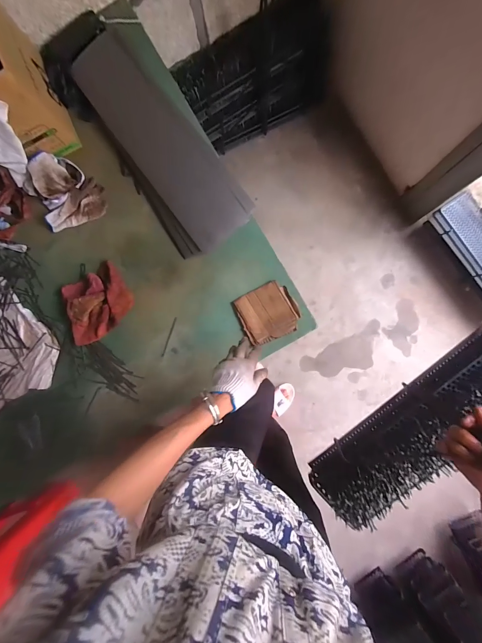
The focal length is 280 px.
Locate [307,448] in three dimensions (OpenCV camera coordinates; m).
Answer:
(0.303, 0.581, 1.287)

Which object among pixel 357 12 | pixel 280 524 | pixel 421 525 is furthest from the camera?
pixel 421 525

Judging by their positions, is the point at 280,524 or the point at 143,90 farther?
the point at 143,90

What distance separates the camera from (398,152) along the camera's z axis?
1.033 m

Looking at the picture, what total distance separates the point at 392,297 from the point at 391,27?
3.020ft

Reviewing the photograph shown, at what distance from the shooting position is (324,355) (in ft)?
4.365

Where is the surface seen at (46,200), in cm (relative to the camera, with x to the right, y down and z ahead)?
(-52.3, -32.5, 76.0)

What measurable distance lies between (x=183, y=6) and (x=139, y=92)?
0.424 metres

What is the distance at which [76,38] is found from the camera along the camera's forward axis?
0.727m

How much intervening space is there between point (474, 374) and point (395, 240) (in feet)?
2.752

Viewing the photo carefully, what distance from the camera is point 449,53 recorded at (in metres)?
0.786

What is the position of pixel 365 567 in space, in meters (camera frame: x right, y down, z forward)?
(0.561, 1.107, 1.267)

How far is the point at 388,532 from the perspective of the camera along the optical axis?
1308 mm

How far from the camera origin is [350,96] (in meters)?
0.996

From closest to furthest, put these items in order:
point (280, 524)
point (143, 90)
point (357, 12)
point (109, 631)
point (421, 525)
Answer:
1. point (109, 631)
2. point (280, 524)
3. point (143, 90)
4. point (357, 12)
5. point (421, 525)

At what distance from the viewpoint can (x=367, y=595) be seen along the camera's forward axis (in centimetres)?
120.3

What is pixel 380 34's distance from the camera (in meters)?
0.855

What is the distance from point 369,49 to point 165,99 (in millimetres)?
684

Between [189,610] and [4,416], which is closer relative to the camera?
[189,610]

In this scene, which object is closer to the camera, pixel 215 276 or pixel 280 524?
pixel 280 524

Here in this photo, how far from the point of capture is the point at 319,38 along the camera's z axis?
0.924 metres

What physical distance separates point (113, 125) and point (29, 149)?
0.706ft

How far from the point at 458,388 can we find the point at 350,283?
783 mm
